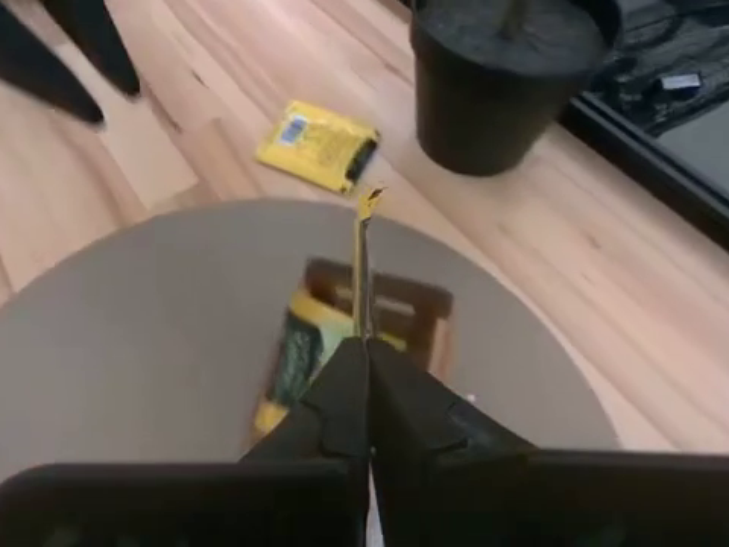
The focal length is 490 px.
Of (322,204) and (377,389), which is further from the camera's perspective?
(322,204)

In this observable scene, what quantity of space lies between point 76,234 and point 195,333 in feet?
0.365

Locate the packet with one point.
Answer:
(363, 274)

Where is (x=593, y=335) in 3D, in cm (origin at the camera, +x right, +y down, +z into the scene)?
(13.2, 3.6, 29.9)

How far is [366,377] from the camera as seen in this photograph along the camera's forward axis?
85 millimetres

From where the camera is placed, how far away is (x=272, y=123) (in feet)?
1.211

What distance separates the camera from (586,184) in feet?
1.181

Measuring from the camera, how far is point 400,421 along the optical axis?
0.074m

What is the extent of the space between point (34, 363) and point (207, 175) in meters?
0.162

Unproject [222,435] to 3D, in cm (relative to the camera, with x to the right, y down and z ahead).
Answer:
(-7.4, 8.4, 24.9)

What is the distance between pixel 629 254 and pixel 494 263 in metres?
0.089

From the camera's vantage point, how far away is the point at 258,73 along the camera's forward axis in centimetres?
39.7

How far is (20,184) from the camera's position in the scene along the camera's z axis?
32.2 cm

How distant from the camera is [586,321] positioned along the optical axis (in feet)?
0.996

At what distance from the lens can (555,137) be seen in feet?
1.254

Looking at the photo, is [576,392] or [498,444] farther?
[576,392]

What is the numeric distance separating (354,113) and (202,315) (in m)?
0.198

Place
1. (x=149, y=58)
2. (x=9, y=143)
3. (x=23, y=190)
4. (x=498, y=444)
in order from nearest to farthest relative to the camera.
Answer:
1. (x=498, y=444)
2. (x=23, y=190)
3. (x=9, y=143)
4. (x=149, y=58)
